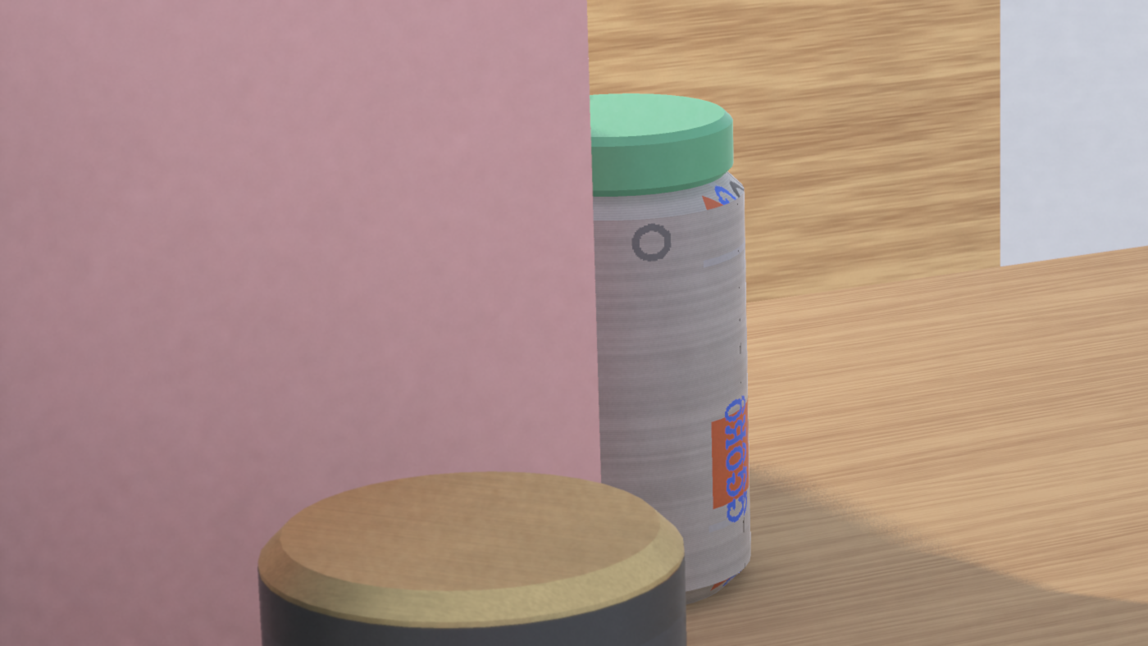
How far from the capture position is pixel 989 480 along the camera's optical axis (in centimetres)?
98.7

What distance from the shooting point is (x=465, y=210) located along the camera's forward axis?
69.8cm

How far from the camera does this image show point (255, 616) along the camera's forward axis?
0.694m

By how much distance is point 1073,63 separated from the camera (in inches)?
211.10

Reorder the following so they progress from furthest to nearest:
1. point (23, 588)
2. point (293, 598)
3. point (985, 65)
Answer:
point (985, 65) > point (23, 588) > point (293, 598)

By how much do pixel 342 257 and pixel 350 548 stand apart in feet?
0.338

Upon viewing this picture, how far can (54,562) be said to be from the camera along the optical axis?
2.201 feet

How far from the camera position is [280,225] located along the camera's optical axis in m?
0.679

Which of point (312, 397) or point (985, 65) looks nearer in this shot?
point (312, 397)

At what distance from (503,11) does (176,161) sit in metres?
0.074

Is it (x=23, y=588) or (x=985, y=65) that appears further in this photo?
(x=985, y=65)

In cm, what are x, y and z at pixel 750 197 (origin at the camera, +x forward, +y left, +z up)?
(149.6, -7.6, 5.4)

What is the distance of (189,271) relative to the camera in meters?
0.672

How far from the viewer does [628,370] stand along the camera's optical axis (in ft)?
2.845

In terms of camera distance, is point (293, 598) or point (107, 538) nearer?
point (293, 598)

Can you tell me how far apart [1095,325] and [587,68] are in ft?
1.558

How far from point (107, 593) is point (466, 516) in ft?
0.323

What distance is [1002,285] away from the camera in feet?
3.940

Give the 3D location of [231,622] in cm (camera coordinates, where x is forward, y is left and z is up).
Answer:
(69.2, 6.8, -5.9)

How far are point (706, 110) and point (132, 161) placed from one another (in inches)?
9.99

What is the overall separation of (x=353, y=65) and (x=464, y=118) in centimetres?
2.7

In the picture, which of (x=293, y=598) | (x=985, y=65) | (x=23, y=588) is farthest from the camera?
(x=985, y=65)

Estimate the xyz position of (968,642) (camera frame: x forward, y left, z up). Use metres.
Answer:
(0.861, -0.097, -0.079)
